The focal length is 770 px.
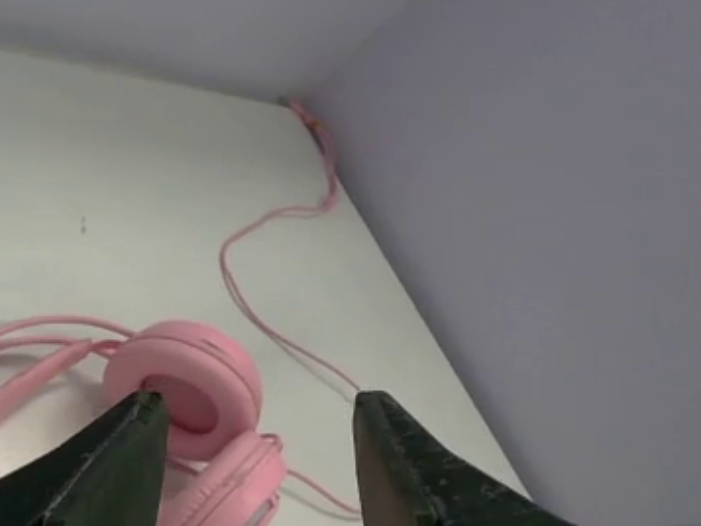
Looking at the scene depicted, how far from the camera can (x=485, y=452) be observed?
0.88m

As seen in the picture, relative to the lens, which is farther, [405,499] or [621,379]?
[621,379]

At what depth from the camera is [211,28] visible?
2.711ft

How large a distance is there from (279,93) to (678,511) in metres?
0.69

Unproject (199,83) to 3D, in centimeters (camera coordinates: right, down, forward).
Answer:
(-17.6, -20.7, 89.5)

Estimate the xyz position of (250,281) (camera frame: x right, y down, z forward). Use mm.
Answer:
(-97, 18, 733)

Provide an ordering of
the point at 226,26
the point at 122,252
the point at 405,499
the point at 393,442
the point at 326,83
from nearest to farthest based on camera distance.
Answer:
the point at 405,499 < the point at 393,442 < the point at 122,252 < the point at 226,26 < the point at 326,83

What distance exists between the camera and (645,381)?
33.53 inches

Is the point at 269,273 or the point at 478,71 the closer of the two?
the point at 269,273

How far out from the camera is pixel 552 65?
2.936 feet

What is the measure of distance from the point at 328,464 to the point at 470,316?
35.6cm

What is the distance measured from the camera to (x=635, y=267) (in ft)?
2.80

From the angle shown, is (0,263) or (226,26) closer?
(0,263)

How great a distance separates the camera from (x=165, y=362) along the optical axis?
46.7 cm

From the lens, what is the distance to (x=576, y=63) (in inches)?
34.72

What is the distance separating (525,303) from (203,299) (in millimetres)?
419

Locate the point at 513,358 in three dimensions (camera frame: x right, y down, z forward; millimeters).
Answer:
(192, 114, 927)

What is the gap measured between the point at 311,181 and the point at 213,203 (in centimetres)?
21.5

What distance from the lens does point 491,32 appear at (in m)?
0.93

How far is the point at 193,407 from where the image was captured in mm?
493

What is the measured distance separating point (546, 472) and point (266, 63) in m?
0.59

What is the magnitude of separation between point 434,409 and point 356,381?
127mm

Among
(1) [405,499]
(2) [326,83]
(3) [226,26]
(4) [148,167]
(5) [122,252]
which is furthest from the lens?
(2) [326,83]
